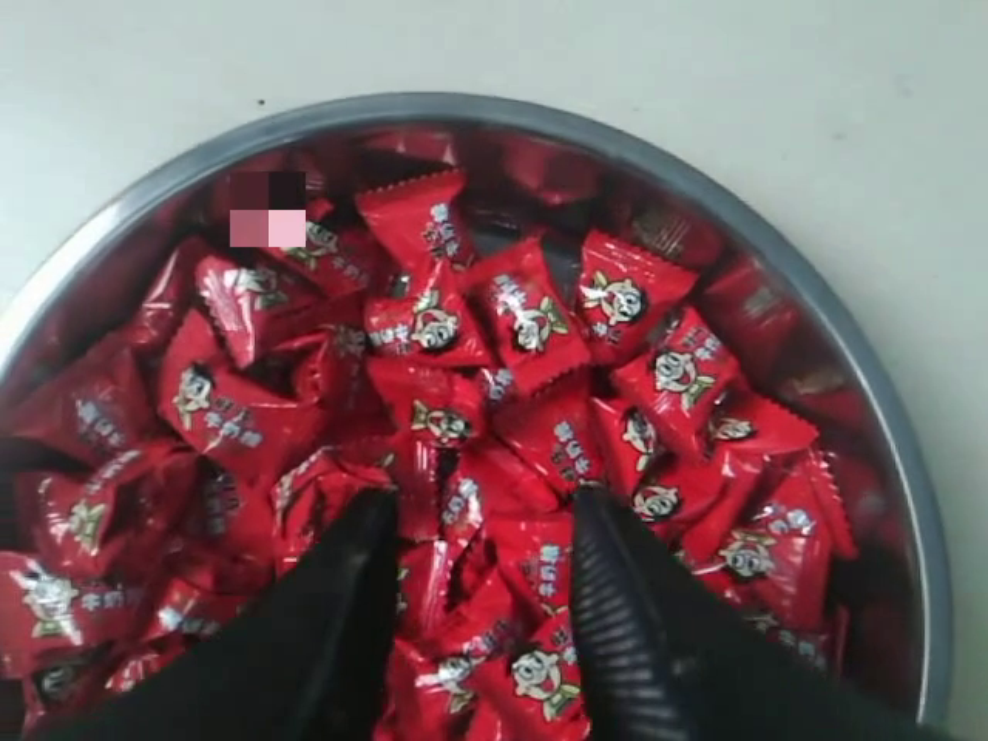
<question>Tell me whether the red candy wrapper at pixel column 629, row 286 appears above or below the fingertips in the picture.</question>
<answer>Above</answer>
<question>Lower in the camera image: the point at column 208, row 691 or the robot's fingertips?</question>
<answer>The point at column 208, row 691</answer>
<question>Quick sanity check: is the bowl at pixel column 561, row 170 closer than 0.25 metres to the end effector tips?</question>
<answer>Yes</answer>
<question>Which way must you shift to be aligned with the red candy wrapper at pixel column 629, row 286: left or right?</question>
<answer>Right</answer>
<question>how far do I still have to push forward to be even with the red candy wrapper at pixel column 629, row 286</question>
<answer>About 0.087 metres</answer>
